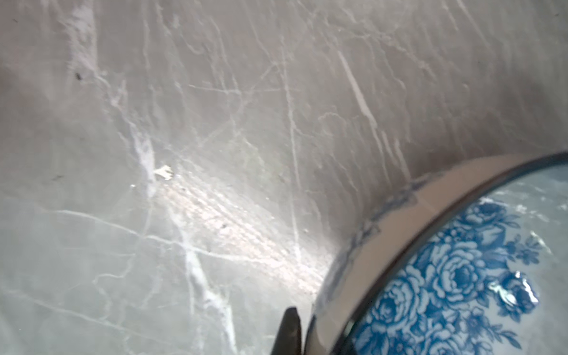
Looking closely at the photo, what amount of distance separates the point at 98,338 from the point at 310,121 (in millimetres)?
145

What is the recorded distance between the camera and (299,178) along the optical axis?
5.50 inches

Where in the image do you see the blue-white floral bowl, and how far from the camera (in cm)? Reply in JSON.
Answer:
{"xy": [511, 284], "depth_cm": 11.7}

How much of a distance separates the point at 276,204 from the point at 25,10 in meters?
0.137

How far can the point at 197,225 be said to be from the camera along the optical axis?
15.4 cm

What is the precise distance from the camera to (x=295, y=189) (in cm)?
14.1

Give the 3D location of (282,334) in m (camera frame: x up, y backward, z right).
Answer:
(-0.036, -0.085, 0.000)

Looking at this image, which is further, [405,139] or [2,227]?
[2,227]

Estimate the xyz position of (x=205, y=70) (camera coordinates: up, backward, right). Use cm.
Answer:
(4.3, -13.7, -3.3)

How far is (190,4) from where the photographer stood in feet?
0.433

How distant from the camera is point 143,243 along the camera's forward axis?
0.161 m

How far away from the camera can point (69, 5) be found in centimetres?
14.2

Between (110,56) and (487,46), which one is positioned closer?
(487,46)

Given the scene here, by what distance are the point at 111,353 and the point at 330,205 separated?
0.131 metres

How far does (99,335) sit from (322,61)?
16.4 cm

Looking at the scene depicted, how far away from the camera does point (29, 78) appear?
0.502 ft

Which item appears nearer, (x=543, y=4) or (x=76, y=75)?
(x=543, y=4)

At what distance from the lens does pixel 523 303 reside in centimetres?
11.7
